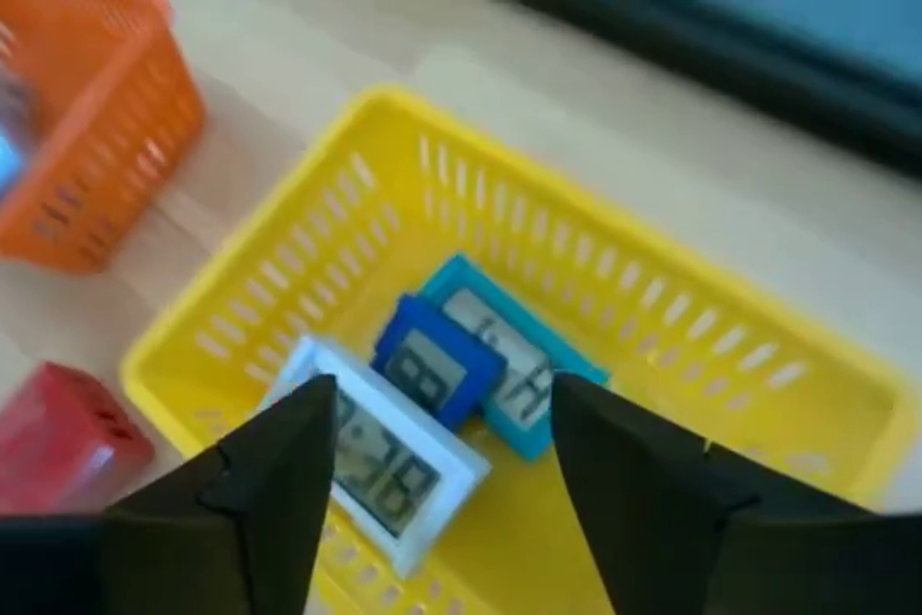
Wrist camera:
Find how much the white clock-like block at (366, 453) is above or below the end effector axis, per the wrist camera.

3.6 cm down

Find how much the yellow bin at (811, 410) is above or below the end effector axis, per the wrist camera.

1.3 cm down

L/R offset to the white clock-like block at (366, 453) from the tips?

2.0 cm left

Which way is the yellow bin at (811, 410) from the gripper, left or right?

Right

how far away is the white clock-like block at (366, 453) from the camera in this shot

15.3 cm

